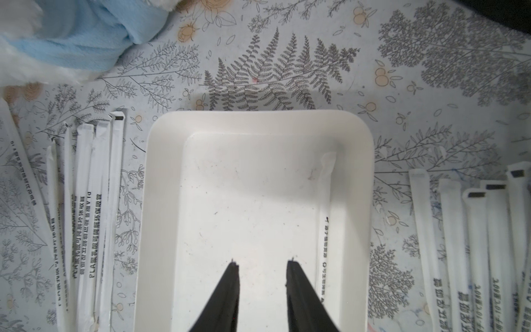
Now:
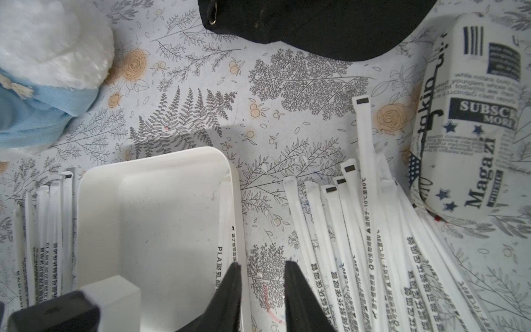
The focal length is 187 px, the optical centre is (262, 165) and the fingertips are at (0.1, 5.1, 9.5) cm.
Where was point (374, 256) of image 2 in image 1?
out of view
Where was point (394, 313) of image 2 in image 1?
out of view
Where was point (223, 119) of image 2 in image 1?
[334, 82]
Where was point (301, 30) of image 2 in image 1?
out of view
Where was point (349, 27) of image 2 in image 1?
out of view
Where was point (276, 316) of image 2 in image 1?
[373, 327]
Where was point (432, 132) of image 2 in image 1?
out of view
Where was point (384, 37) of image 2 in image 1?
out of view
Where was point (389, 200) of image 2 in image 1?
out of view
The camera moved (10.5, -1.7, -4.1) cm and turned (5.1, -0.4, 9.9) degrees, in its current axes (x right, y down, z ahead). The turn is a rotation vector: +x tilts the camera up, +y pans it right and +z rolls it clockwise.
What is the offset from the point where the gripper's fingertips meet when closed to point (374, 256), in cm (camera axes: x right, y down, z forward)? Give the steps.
In image 1: out of view, so can't triangulate
Depth ≈ 16.2 cm
Right of the camera ≈ 9.7 cm
Down from the camera ≈ 7.4 cm
From the fingertips = (right, down, depth) − fingertips = (9.7, 7.4, 16.2) − (0.1, 5.1, 9.5) = (9.6, 2.3, 6.7) cm
Would the fingertips close on that exact spot? no
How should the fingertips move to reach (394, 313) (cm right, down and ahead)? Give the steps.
In image 1: out of view, so can't triangulate
Depth ≈ 15.8 cm
Right of the camera ≈ 11.2 cm
Down from the camera ≈ 11.7 cm
From the fingertips = (right, down, depth) − fingertips = (11.2, 11.7, 15.8) − (0.1, 5.1, 9.5) = (11.1, 6.6, 6.3) cm
Would the fingertips close on that exact spot? no
